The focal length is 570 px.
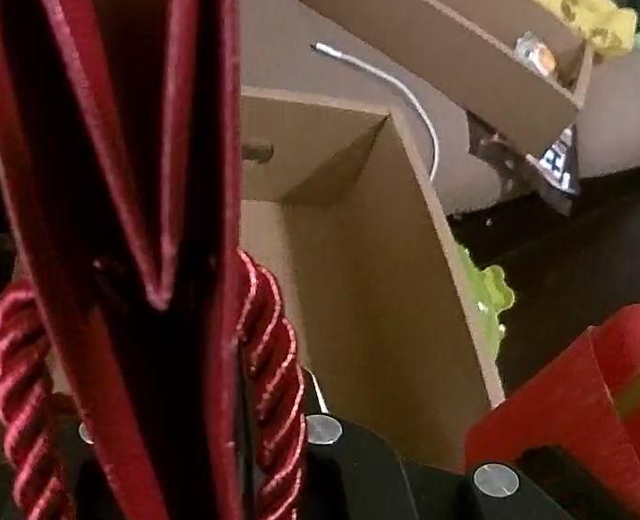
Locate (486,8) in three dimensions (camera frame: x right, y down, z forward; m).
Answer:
(0.247, -0.337, 0.730)

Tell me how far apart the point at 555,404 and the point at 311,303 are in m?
0.28

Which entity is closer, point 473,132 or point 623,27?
point 473,132

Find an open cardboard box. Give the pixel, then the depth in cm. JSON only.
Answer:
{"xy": [359, 242], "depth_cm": 44.1}

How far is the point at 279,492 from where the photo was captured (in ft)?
0.22

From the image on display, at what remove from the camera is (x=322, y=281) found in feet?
1.43

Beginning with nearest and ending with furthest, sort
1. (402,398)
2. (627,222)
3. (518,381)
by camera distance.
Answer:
(402,398) < (518,381) < (627,222)

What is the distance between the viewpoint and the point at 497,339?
59.3 cm

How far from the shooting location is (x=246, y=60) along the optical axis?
0.54 metres

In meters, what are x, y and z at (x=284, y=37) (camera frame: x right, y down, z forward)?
(-0.034, -0.237, 0.585)

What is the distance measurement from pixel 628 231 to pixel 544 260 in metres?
0.40

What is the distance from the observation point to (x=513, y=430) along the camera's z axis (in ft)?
0.52

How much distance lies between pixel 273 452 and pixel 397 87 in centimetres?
58.2

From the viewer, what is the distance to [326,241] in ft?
1.51

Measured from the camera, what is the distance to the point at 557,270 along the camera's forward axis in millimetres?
1181

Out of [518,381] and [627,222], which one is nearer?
[518,381]

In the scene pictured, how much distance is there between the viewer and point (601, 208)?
1385 millimetres

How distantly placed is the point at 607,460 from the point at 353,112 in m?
0.32
